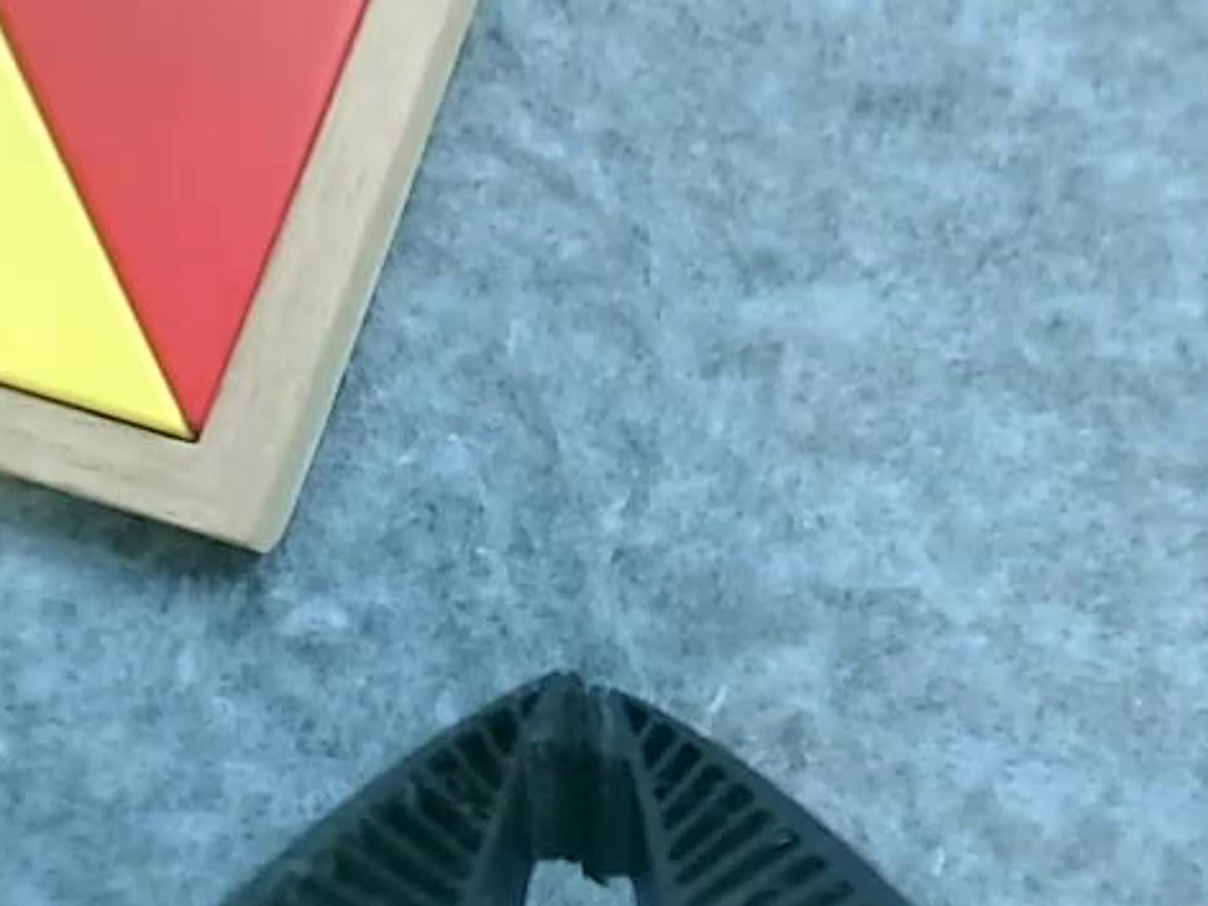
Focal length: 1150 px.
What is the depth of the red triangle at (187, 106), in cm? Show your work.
Real span ≈ 3.9 cm
Endpoints: (12, 38), (305, 152)
Span in the image = √((305 - 12)² + (152 - 38)²) = 314 px
Depth = focal length · real span / span in the image = 1150 · 3.9 / 314 = 14.3 cm
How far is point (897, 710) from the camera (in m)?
0.14
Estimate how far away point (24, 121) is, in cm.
13.8
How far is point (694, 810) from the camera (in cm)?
10.3
